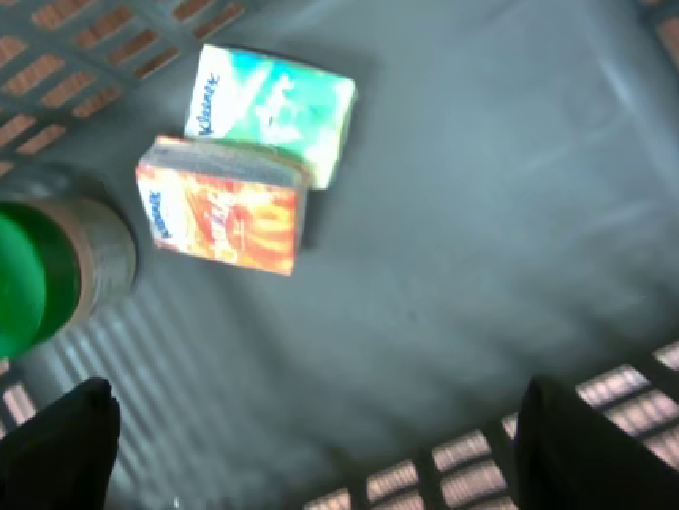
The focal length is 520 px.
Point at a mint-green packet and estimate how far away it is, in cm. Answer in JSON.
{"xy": [269, 103], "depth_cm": 24.0}
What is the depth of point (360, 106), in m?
0.257
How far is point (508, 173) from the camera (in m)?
0.248
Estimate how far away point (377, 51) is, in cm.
25.2
